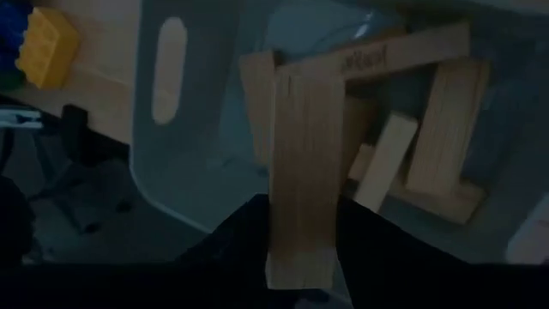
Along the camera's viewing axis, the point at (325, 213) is 10.1 cm out.
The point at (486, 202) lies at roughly 15.7 cm from the camera.
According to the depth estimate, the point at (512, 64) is 14.5 cm from the camera.
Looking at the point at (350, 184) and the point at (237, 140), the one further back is the point at (237, 140).
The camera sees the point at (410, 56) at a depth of 12.6 cm.
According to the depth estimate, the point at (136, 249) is 145.1 cm from the camera.
